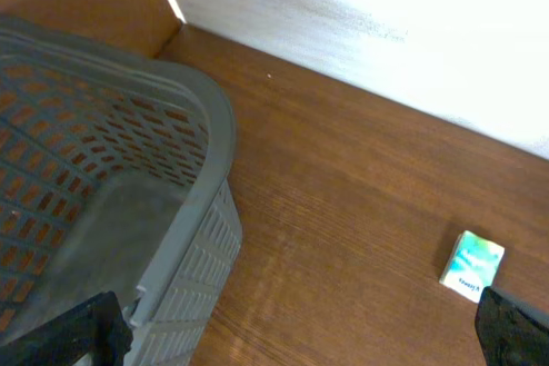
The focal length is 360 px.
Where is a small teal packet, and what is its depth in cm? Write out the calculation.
Location: (477, 254)
Opposite edges: (460, 293), (484, 239)
Apparent size = √((484 - 460)² + (293 - 239)²) = 59 px
True size ≈ 7.7 cm
Depth = focal length × true size / apparent size = 360 × 7.7 / 59 = 47.0 cm
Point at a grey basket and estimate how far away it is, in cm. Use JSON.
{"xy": [90, 127], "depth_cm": 43.0}
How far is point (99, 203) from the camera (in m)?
0.525
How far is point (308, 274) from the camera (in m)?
0.490
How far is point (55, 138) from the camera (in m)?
0.429
